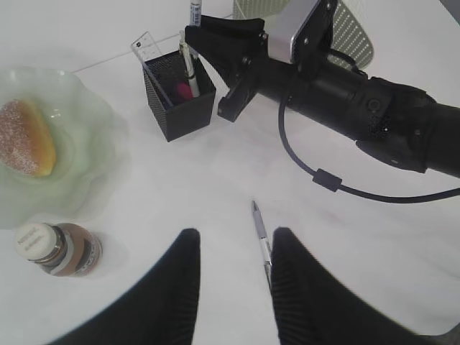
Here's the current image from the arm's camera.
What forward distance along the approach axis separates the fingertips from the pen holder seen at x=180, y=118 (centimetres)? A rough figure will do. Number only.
36
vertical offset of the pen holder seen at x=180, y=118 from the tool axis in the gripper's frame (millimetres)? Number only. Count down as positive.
45
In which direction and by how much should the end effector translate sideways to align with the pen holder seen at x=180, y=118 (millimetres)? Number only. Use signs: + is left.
73
